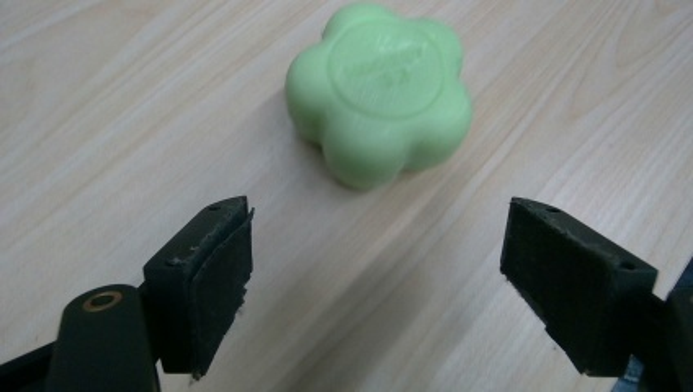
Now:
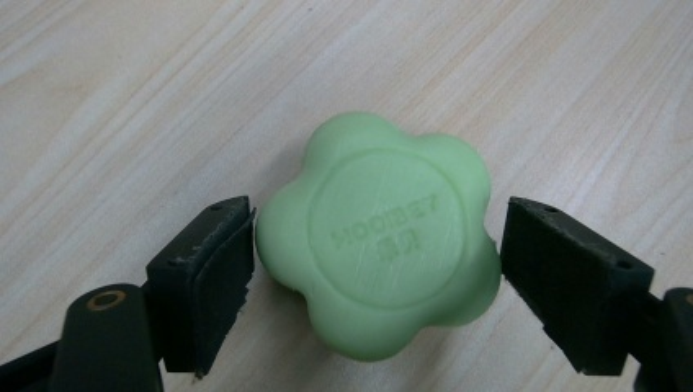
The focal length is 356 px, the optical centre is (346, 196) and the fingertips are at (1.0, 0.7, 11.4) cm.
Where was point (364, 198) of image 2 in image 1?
[369, 48]
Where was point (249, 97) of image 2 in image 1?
[278, 22]
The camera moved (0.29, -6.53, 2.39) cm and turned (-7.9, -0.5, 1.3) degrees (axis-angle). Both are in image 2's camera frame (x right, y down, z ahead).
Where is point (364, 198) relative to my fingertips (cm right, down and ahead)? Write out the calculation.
Same point in image 1: (369, 48)
Lens distortion: small
Without the rotation = (369, 48) rotated by (7.9, 0.5, -1.3) degrees = (370, -14)
Shift in y = -14 - 198 = -212 px
Pixels from centre = -14 - 196 = -210 px
Depth = (focal length · move down - pixels from centre · move ahead) / shift = (356 · (-6.53) - (-210) · 2.39) / (-212) = (-2324.68 - (-501.9)) / (-212) = -1822.78 / (-212) = 8.6 cm
Right of the camera = (x - centre x) · depth / focal length = (364 - 346) · 8.6 / 356 = 0.4 cm
Down from the camera = (y - centre y) · depth / focal length = (198 - 196) · 8.6 / 356 = 0.0 cm
From the fingertips = (right, down, depth) - fingertips = (0.4, 0.0, 8.6) - (1.0, 0.7, 11.4) = (-0.6, -0.7, -2.8) cm
Between the fingers? maybe
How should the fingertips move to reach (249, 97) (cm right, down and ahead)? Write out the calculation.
Same point in image 1: (278, 22)
Lens distortion: small
Without the rotation = (278, 22) rotated by (7.9, 0.5, -1.3) degrees = (271, -42)
Shift in y = -42 - 97 = -139 px
Pixels from centre = -42 - 196 = -238 px
Depth = (focal length · move down - pixels from centre · move ahead) / shift = (356 · (-6.53) - (-238) · 2.39) / (-139) = (-2324.68 - (-568.82)) / (-139) = -1755.86 / (-139) = 12.6 cm
Right of the camera = (x - centre x) · depth / focal length = (249 - 346) · 12.6 / 356 = -3.4 cm
Down from the camera = (y - centre y) · depth / focal length = (97 - 196) · 12.6 / 356 = -3.5 cm
From the fingertips = (right, down, depth) - fingertips = (-3.4, -3.5, 12.6) - (1.0, 0.7, 11.4) = (-4.4, -4.2, 1.2) cm
Between the fingers? no
